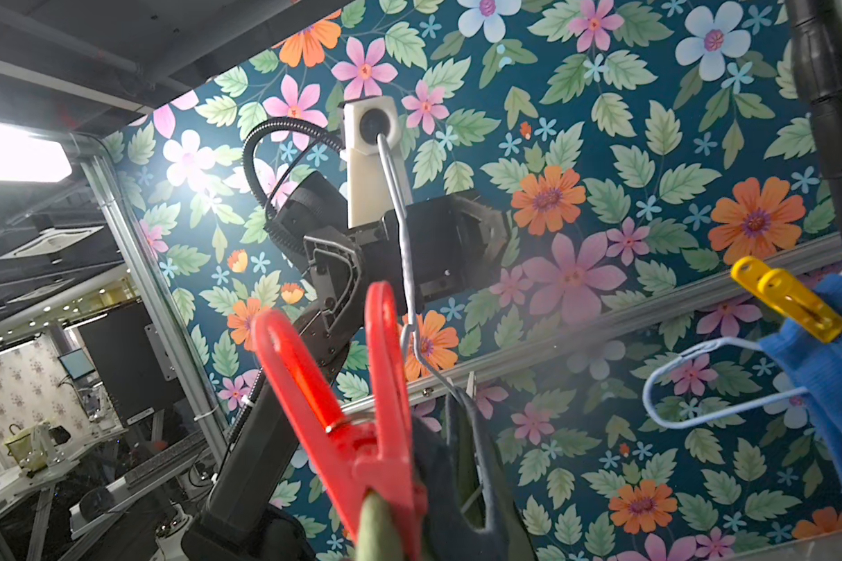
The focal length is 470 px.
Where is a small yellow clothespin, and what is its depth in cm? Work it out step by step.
Pixel: (770, 284)
Opposite edges: (739, 259), (839, 335)
Size in the image = sqrt((839 - 739)**2 + (335 - 259)**2) = 126 px
Real size ~ 5.9 cm
Distance = focal length * real size / size in the image = 470 * 5.9 / 126 = 22.0 cm
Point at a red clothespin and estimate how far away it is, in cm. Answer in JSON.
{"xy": [345, 437], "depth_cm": 9.4}
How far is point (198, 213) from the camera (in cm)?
77.0
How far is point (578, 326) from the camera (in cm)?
69.3
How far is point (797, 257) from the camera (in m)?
0.620
